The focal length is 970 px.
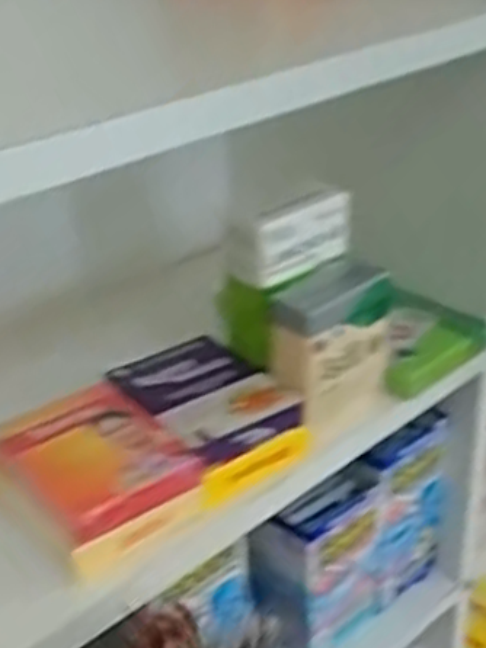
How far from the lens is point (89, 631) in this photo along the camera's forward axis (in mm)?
459

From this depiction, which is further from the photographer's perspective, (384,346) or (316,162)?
(316,162)

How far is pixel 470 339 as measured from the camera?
2.042ft

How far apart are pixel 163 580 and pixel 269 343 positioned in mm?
142

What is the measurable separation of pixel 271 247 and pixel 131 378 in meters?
0.109

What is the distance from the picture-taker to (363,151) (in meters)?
0.666

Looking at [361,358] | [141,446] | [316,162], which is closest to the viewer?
[141,446]

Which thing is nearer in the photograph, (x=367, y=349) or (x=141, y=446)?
(x=141, y=446)

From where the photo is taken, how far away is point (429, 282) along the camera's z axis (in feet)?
2.238

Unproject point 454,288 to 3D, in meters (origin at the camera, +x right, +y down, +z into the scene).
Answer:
(0.147, -0.025, 0.670)

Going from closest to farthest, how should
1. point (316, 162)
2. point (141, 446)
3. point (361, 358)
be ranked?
point (141, 446) → point (361, 358) → point (316, 162)

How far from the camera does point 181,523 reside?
1.614 feet

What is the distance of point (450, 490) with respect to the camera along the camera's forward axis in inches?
28.52

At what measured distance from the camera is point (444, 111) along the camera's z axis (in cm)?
59.2

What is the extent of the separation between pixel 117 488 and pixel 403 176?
1.002 ft

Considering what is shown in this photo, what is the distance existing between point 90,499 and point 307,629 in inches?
10.29

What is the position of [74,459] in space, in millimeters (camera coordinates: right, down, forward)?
(-81, 67, 481)

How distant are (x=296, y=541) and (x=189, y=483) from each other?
0.174m

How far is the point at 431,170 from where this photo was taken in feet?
2.075

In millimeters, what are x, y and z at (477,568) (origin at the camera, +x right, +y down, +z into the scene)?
(189, 198, 757)

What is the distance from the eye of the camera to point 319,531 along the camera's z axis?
2.080ft

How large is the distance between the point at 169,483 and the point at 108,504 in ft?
0.099
